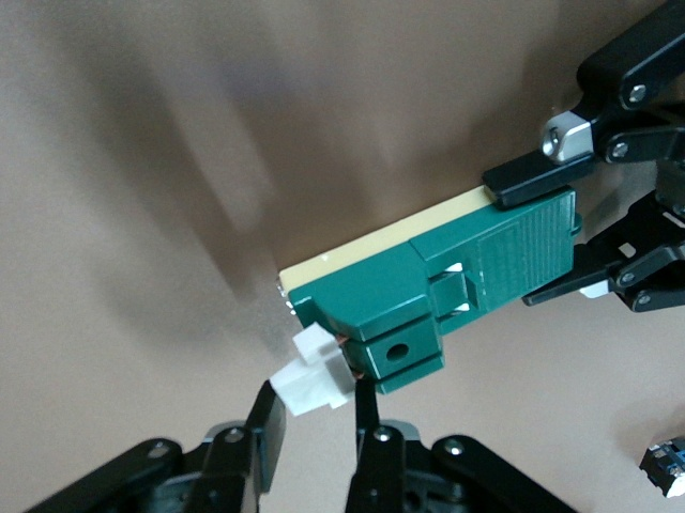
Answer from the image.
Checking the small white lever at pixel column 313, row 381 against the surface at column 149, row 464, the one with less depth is the surface at column 149, row 464.
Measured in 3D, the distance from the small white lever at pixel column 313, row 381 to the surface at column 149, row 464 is 5.5 centimetres.
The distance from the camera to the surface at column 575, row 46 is 16.0 centimetres.
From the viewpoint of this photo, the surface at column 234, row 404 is 20.4 centimetres away.
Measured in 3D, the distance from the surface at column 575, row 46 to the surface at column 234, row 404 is 21.6 centimetres.
